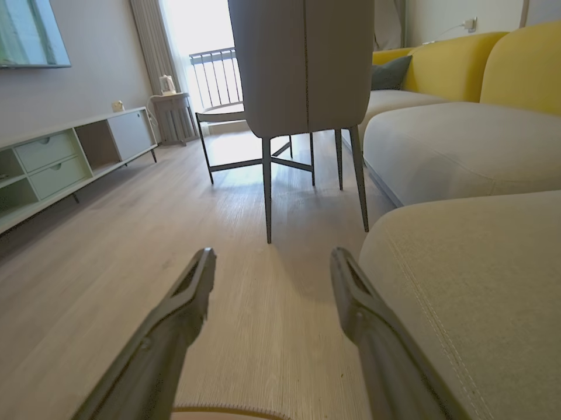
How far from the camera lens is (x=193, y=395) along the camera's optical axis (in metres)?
0.621

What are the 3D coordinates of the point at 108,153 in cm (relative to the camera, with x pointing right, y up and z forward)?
(-139.6, 46.3, 228.9)

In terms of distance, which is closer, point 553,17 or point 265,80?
point 265,80

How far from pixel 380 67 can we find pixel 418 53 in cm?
29.2

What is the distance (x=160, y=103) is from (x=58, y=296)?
3.235 metres

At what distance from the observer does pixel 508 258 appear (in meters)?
0.348

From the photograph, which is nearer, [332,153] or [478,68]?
[478,68]

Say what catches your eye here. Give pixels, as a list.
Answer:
- laundry basket [224,413]

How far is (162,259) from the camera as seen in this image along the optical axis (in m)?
1.165

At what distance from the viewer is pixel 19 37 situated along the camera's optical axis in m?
1.878

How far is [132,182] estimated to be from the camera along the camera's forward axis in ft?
7.737

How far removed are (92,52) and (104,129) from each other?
1.155 m

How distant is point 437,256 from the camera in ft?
1.290

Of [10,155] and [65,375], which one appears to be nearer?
[65,375]

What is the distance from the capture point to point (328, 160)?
2.041 metres

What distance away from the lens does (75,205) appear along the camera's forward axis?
6.611 feet

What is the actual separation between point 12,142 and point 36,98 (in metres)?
0.934

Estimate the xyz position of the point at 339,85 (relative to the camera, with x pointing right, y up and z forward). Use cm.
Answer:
(18.4, 38.8, 90.3)
